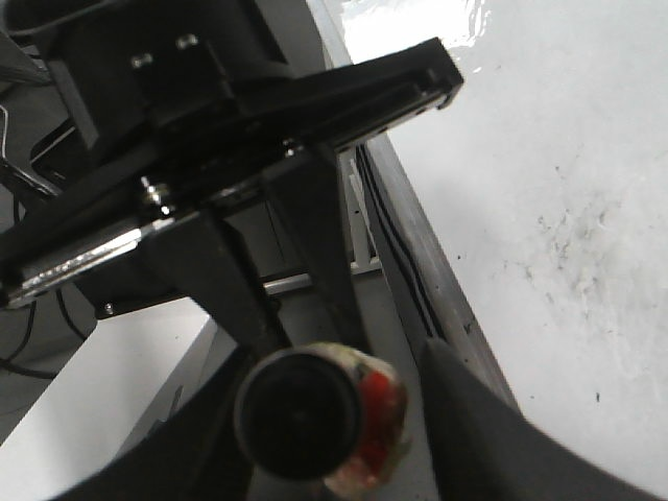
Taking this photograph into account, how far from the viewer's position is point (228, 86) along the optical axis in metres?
0.130

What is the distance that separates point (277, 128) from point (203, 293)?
51 mm

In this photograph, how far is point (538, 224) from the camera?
0.862ft

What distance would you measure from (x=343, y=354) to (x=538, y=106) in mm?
227

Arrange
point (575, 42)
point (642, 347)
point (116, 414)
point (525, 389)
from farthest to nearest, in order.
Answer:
point (116, 414) → point (575, 42) → point (525, 389) → point (642, 347)

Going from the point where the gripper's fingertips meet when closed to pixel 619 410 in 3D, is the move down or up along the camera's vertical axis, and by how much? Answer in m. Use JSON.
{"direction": "down", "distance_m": 0.037}

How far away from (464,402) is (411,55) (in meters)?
0.112

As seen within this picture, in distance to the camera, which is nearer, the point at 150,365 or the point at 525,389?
the point at 525,389

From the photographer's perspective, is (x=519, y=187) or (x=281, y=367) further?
(x=519, y=187)

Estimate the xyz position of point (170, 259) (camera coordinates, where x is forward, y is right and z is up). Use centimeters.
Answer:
(13.6, -4.4, -0.5)

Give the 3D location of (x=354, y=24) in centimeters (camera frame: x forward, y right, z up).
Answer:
(49.9, 1.6, 20.9)

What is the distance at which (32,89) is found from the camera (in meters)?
0.342

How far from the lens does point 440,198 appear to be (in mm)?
328

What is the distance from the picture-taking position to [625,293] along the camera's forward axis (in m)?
0.217

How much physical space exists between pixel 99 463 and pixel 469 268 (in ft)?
1.106

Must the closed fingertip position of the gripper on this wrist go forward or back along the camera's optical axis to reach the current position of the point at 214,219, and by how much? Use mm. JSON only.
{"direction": "forward", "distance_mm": 20}

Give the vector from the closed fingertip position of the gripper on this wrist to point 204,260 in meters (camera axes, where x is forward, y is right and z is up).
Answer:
(0.019, -0.036, 0.026)

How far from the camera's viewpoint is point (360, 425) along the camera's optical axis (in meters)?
0.065

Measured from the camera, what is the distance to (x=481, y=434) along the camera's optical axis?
7.3cm

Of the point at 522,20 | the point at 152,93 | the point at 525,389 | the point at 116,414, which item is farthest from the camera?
the point at 116,414

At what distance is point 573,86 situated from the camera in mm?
269

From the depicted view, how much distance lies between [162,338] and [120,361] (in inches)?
1.56

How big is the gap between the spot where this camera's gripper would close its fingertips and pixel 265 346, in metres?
0.029

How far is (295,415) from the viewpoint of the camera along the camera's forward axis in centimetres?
6.5

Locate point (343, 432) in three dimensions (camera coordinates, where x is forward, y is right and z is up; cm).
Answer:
(6.4, 0.1, -2.4)

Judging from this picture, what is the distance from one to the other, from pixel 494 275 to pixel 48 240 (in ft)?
0.696
